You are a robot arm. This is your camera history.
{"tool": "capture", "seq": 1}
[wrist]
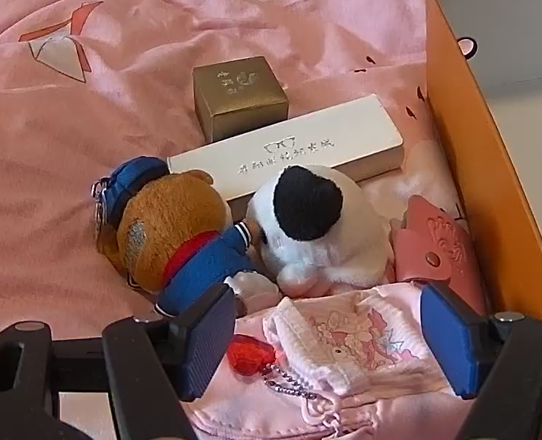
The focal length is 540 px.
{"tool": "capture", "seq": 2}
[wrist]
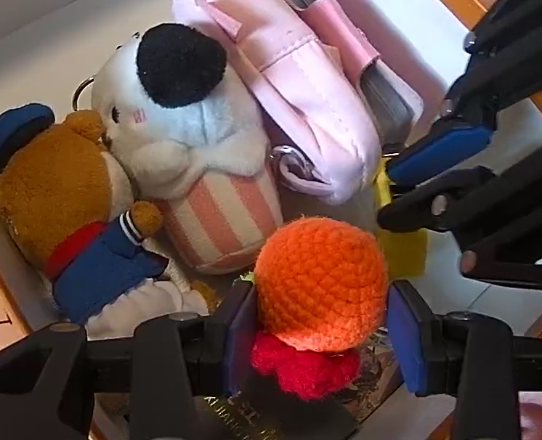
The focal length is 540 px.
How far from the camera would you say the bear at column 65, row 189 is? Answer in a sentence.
The depth of the bear at column 65, row 189 is 21.2 cm.

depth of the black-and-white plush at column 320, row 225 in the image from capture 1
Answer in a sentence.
From where the picture was taken, the black-and-white plush at column 320, row 225 in the image from capture 1 is about 26.3 cm away.

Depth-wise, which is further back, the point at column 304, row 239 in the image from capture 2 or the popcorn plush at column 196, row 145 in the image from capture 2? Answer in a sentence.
Between the point at column 304, row 239 in the image from capture 2 and the popcorn plush at column 196, row 145 in the image from capture 2, the greater distance from the camera belongs to the popcorn plush at column 196, row 145 in the image from capture 2.

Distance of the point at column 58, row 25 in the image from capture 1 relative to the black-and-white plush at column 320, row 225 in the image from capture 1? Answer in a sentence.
The distance of the black-and-white plush at column 320, row 225 in the image from capture 1 from the point at column 58, row 25 in the image from capture 1 is about 34.8 cm.

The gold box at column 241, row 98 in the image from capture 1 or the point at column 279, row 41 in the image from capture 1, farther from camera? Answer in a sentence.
Checking the gold box at column 241, row 98 in the image from capture 1 against the point at column 279, row 41 in the image from capture 1, the farther from the camera turns out to be the point at column 279, row 41 in the image from capture 1.

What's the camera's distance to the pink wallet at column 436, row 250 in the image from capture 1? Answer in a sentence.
The pink wallet at column 436, row 250 in the image from capture 1 sits 30.9 cm from the camera.

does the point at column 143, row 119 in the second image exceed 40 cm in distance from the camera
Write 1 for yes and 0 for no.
0

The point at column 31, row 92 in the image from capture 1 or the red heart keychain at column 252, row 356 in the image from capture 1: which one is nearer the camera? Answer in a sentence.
When the point at column 31, row 92 in the image from capture 1 and the red heart keychain at column 252, row 356 in the image from capture 1 are compared by distance to the camera, the closer is the red heart keychain at column 252, row 356 in the image from capture 1.

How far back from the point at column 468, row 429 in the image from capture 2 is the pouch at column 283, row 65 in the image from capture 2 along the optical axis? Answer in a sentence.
The extra depth of the pouch at column 283, row 65 in the image from capture 2 over the point at column 468, row 429 in the image from capture 2 is 15.3 cm.

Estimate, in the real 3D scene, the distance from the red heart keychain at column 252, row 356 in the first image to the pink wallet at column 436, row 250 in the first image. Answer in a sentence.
Measured in 3D, the distance from the red heart keychain at column 252, row 356 in the first image to the pink wallet at column 436, row 250 in the first image is 15.7 cm.

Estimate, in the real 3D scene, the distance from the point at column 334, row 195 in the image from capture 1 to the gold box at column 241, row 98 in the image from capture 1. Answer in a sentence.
distance from the point at column 334, row 195 in the image from capture 1 to the gold box at column 241, row 98 in the image from capture 1 is roughly 14.7 cm

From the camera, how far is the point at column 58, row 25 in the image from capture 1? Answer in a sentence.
Along the camera's viewing axis, the point at column 58, row 25 in the image from capture 1 is 45.8 cm out.

